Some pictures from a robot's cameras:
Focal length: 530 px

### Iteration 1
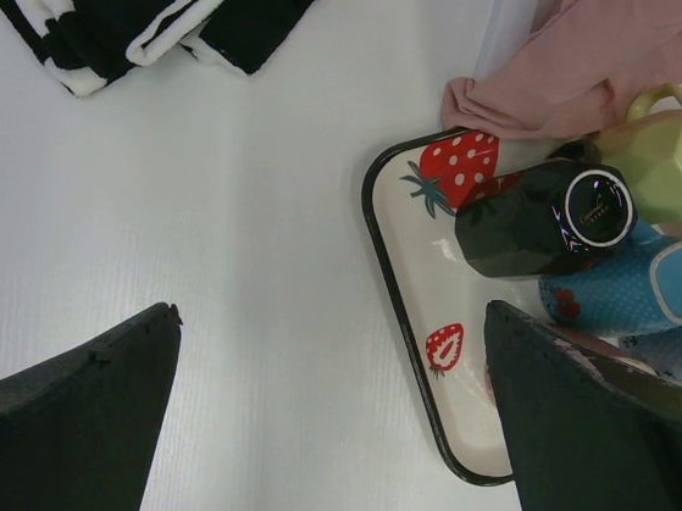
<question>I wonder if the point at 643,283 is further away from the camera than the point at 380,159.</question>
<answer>nope</answer>

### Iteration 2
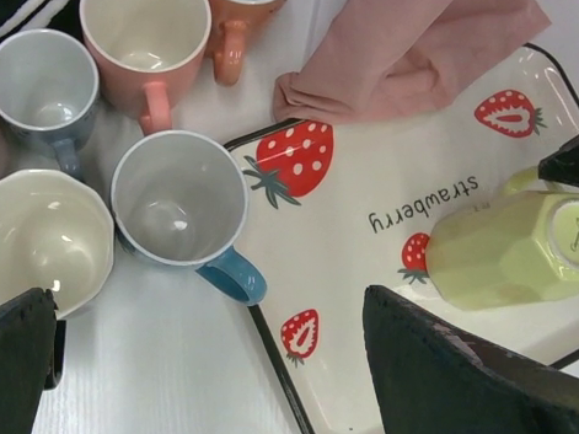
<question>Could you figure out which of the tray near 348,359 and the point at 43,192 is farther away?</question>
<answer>tray near 348,359</answer>
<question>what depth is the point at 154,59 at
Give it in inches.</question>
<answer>16.2</answer>
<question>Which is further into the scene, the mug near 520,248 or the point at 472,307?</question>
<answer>point at 472,307</answer>
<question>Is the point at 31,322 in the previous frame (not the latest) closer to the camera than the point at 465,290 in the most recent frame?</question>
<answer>yep</answer>
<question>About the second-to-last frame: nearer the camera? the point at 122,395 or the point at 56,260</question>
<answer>point at 122,395</answer>
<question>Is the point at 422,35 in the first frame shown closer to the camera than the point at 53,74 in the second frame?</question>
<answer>nope</answer>
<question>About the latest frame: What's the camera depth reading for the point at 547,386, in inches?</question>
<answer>3.3</answer>
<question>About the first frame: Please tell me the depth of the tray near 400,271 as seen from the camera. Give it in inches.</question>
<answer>15.8</answer>
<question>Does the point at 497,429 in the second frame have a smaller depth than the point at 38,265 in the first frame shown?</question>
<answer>yep</answer>
